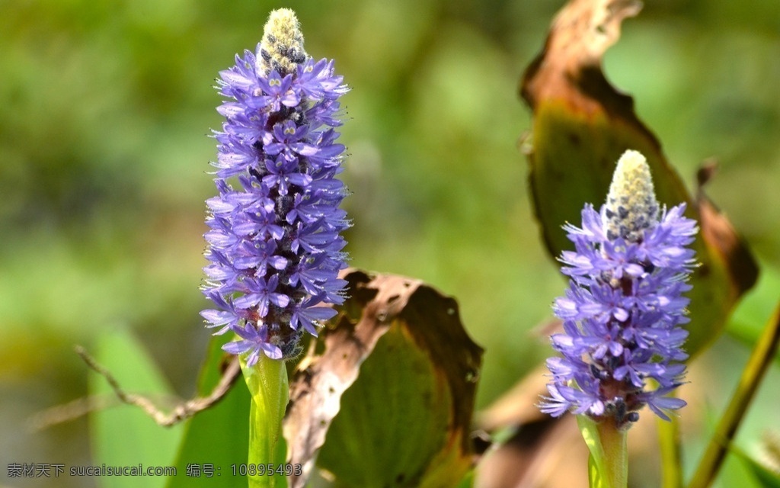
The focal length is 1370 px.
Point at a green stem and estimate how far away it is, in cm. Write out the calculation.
Position in the image: (266, 422)
Edges: (263, 354), (267, 486)
Size in the image = sqrt((267 - 263)**2 + (486 - 354)**2) = 132 px
Real size ~ 3.9 cm
Distance = focal length * real size / size in the image = 1370 * 3.9 / 132 = 40.5 cm
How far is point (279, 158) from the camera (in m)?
0.388
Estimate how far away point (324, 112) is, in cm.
39.9
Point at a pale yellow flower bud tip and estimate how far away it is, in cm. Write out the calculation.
Position in the image: (630, 199)
Edges: (627, 239), (635, 151)
Size in the image = sqrt((635 - 627)**2 + (239 - 151)**2) = 88 px
Real size ~ 2.4 cm
Distance = focal length * real size / size in the image = 1370 * 2.4 / 88 = 37.4 cm
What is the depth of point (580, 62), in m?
0.520
